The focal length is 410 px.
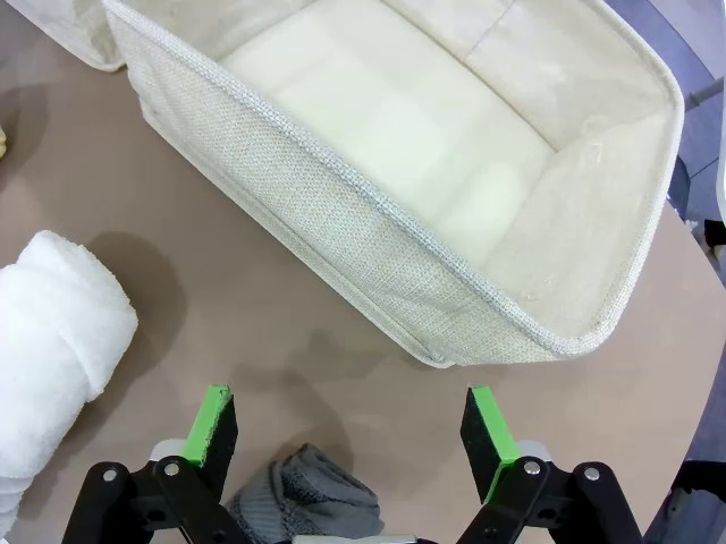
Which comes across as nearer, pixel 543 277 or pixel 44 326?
pixel 44 326

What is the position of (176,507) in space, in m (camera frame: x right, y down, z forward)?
(-0.042, 0.051, 0.076)

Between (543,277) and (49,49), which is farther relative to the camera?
(49,49)

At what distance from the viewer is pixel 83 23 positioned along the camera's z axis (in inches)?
7.00

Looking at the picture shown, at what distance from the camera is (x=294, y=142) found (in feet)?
0.42

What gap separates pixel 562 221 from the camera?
0.711 feet

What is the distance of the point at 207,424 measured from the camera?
0.354 ft

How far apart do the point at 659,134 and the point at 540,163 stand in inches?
4.23

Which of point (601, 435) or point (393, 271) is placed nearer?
point (393, 271)

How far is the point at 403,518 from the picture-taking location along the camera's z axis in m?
0.24

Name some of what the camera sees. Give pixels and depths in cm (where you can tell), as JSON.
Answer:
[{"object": "white towel", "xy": [51, 353], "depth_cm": 14.9}, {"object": "grey towel", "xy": [307, 499]}]

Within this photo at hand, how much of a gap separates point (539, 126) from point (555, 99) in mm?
30

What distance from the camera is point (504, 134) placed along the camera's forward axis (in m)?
0.28

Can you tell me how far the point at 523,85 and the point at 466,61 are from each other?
0.158 feet

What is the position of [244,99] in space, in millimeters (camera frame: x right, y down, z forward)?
(-40, -61, 125)

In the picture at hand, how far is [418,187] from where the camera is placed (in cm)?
26.3

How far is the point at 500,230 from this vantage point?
27.0cm

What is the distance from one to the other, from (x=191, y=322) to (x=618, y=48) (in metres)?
0.32
